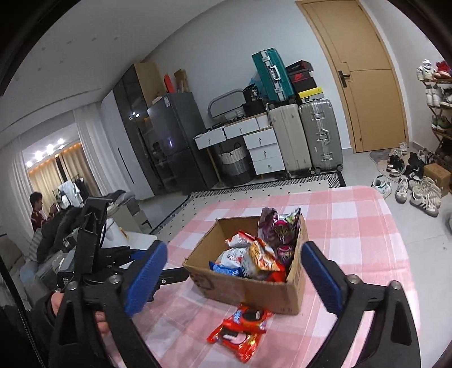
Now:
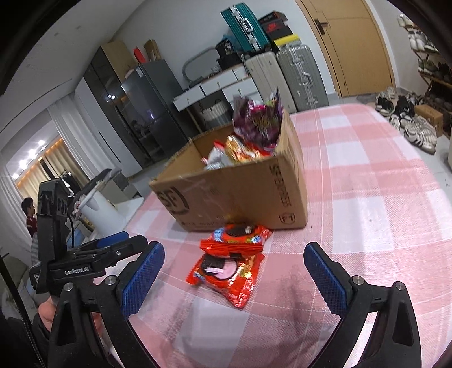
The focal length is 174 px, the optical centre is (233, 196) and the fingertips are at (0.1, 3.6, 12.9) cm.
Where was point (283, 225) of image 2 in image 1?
[282, 312]
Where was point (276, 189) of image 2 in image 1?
[282, 296]
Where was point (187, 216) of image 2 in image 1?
[210, 291]
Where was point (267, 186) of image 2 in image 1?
[276, 294]
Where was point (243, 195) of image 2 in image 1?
[258, 294]
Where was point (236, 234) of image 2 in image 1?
[249, 319]
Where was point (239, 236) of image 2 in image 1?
[251, 321]
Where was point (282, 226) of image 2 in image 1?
[281, 312]
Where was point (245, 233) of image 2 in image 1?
[255, 319]
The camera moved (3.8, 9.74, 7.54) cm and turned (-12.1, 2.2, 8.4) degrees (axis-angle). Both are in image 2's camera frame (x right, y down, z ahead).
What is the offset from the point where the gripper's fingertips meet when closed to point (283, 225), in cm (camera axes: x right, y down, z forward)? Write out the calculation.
Match in image 1: (282, 312)
Lens distortion: too large to triangulate
Estimated depth: about 21.4 cm
Right of the camera: about 6.4 cm
Down from the camera: about 3.7 cm
Offset = (right, down, depth) - fingertips = (6.4, 3.7, 21.4) - (0.1, 3.6, 12.9) = (6.3, 0.1, 8.5) cm
Between the fingers? no
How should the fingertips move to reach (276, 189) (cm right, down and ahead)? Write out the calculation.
Match in image 1: (282, 296)
Lens distortion: too large to triangulate
Estimated depth: about 17.9 cm
Right of the camera: about 4.6 cm
Down from the camera: about -0.8 cm
Offset = (right, down, depth) - fingertips = (4.6, -0.8, 17.9) - (0.1, 3.6, 12.9) = (4.5, -4.4, 5.0) cm
Between the fingers? no
